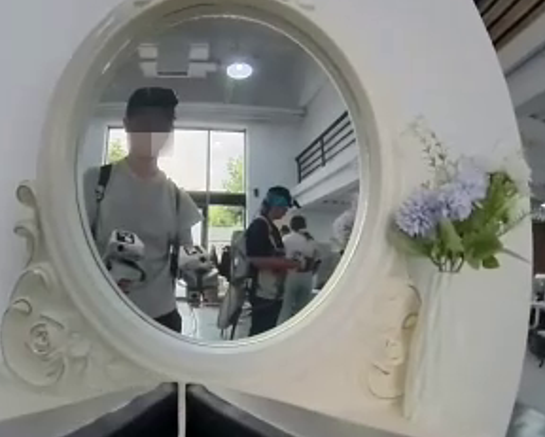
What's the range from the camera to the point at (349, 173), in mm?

482 millimeters

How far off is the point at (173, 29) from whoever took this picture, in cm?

43 centimeters

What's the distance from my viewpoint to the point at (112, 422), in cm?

6 centimeters

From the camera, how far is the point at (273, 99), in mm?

474 millimeters

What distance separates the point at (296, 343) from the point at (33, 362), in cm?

38 centimeters

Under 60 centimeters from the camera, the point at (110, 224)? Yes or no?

yes

